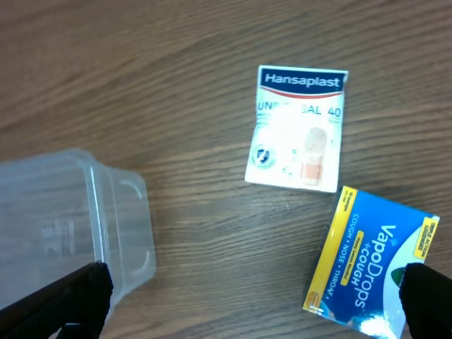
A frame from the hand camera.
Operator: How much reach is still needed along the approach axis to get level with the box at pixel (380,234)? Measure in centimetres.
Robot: 13.5 cm
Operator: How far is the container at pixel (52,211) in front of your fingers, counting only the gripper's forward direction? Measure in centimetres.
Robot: 21.2 cm
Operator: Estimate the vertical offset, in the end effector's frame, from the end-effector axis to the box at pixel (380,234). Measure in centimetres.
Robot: down: 8.4 cm
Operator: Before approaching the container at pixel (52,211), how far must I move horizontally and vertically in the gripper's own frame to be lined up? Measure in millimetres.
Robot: left: 222 mm, down: 112 mm
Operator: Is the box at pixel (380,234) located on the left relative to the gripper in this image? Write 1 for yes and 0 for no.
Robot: 0
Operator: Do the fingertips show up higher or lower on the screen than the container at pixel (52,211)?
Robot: lower
